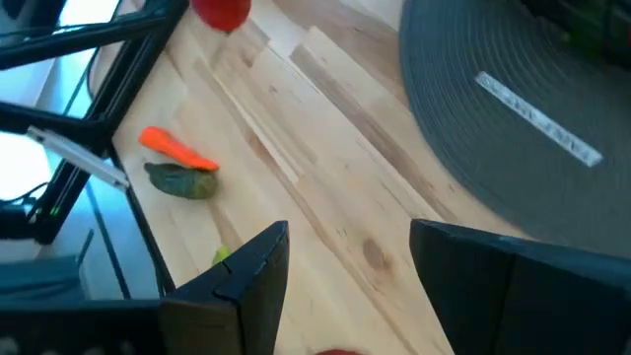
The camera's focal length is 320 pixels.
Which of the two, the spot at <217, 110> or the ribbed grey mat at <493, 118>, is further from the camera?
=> The spot at <217, 110> lies farther out.
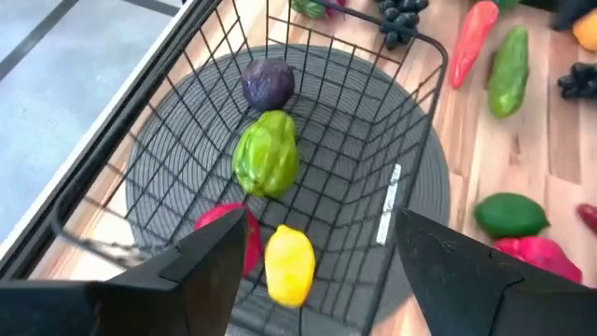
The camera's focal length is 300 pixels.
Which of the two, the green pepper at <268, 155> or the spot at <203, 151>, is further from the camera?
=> The spot at <203, 151> lies farther out.
